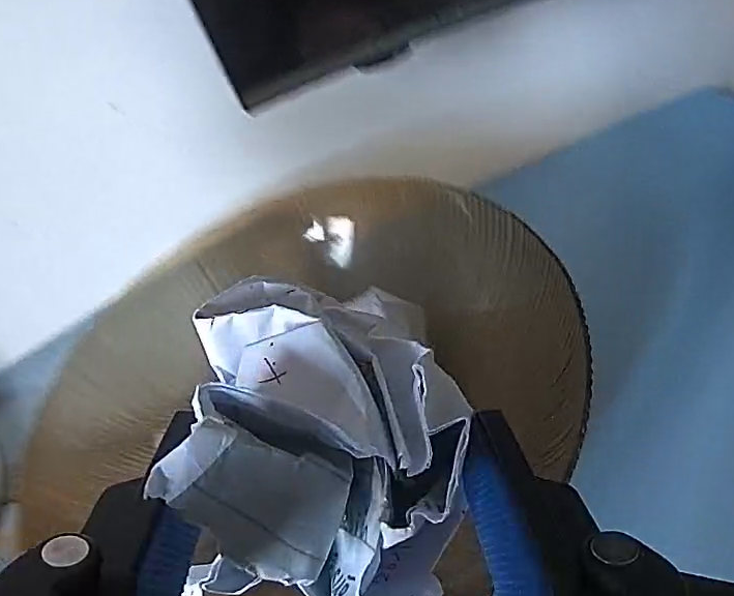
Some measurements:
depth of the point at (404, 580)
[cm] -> 11.3 cm.
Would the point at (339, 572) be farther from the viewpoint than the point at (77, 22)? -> No.
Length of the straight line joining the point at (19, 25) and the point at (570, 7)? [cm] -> 34.4 cm.
